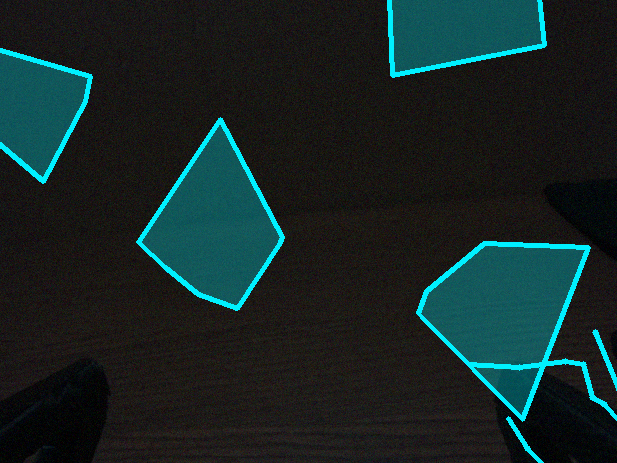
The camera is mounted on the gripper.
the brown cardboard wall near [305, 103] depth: 0.569 m.
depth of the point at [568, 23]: 0.535 m.
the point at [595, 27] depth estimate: 0.539 m.
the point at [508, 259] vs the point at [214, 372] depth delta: 0.118 m.
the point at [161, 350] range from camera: 0.385 m.
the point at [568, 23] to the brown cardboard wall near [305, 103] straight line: 0.352 m.
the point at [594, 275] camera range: 0.428 m.
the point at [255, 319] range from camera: 0.415 m.
